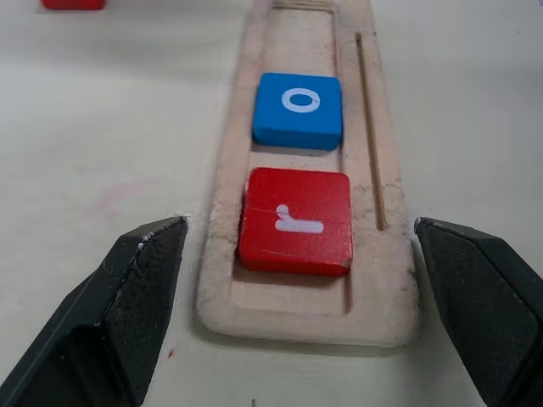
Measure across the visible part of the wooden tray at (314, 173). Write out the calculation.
Physical size ≈ 6.2 cm
Edges: (217, 173), (399, 173)
Size in pixels = 399 - 217 = 182 px
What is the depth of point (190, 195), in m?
0.111
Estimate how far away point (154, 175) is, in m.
0.116
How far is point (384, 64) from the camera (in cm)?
15.3
